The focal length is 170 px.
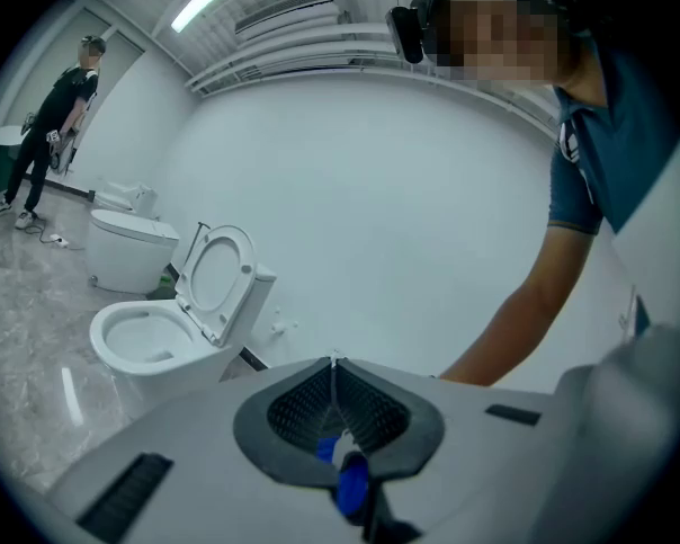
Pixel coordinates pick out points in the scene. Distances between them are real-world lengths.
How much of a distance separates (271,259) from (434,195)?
1.048 metres

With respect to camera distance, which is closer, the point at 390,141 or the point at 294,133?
the point at 390,141

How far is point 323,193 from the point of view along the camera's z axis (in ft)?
3.296

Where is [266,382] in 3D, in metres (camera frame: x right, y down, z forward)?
(-0.036, 0.054, 0.070)

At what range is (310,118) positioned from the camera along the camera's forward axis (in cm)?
111.7

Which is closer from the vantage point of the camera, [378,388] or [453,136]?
[378,388]

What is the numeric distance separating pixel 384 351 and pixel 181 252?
2.007 metres

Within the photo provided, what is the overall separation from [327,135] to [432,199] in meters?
0.871

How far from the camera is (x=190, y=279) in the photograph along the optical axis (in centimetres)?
59.9

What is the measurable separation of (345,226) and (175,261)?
1829 millimetres

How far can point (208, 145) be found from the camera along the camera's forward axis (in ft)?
4.718

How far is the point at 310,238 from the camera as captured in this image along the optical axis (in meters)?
0.996

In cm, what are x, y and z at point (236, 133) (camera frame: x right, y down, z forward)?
(-105.6, -146.7, 132.3)

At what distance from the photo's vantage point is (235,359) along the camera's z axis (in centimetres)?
100.4

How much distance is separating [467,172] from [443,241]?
19.55 inches

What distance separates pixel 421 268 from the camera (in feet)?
2.750

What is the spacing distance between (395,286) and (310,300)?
1.575ft

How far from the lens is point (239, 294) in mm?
539

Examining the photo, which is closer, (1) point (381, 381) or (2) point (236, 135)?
(1) point (381, 381)

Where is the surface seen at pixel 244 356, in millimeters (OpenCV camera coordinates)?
(-684, 614, 1053)

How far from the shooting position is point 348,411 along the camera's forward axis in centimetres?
9.1

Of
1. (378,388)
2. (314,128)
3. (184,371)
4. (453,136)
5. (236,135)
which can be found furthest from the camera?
(236,135)

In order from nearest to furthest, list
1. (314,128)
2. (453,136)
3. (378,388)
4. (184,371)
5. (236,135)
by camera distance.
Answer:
(378,388)
(184,371)
(453,136)
(314,128)
(236,135)
